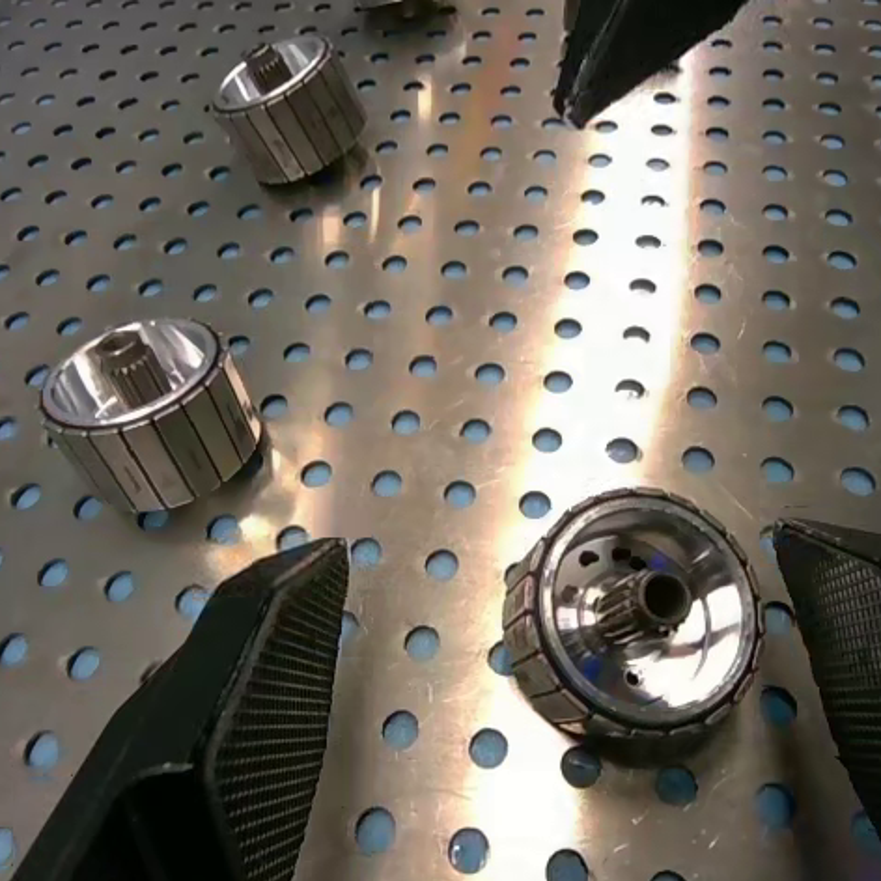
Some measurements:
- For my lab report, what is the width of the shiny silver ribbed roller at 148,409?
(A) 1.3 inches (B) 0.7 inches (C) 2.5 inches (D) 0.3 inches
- A
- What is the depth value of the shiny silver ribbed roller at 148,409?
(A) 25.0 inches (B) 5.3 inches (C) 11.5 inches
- B
